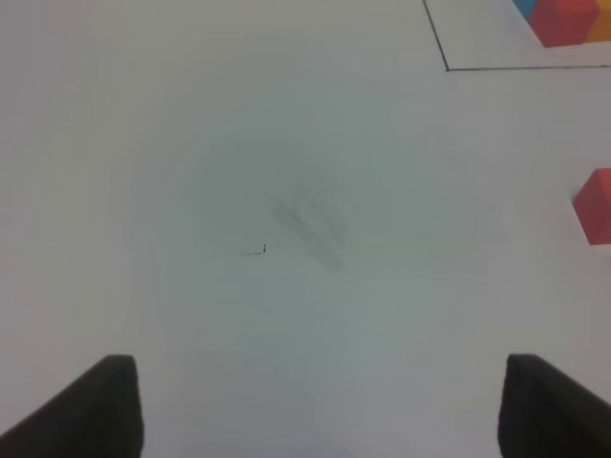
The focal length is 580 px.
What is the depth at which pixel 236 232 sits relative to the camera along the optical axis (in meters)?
0.407

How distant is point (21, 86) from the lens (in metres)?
0.482

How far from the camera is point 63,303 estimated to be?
371 millimetres

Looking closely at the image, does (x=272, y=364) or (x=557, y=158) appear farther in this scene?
(x=557, y=158)

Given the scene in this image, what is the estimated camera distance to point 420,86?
50.0cm

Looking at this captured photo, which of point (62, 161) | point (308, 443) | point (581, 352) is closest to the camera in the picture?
point (308, 443)

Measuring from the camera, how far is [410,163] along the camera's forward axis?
0.450 m

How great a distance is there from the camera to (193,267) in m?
0.390

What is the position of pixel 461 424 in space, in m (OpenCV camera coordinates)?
(0.091, 0.115, 0.339)

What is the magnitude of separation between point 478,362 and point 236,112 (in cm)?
26.6

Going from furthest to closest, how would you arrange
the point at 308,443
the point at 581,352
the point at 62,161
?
the point at 62,161 > the point at 581,352 > the point at 308,443

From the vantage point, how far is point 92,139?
45.2cm

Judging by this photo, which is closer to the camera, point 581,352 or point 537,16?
point 581,352

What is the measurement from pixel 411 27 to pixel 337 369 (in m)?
0.343

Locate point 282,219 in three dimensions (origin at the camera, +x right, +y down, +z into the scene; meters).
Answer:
(-0.016, -0.004, 0.415)

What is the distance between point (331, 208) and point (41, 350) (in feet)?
0.691

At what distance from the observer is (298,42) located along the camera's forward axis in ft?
1.730

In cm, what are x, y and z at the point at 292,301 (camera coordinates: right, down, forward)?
(-0.8, 4.9, 37.9)

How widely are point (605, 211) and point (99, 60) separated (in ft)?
1.373

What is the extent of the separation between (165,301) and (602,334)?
0.281 metres

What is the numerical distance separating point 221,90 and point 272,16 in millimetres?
108

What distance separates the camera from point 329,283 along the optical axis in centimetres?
38.7

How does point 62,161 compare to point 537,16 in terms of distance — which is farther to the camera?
point 537,16
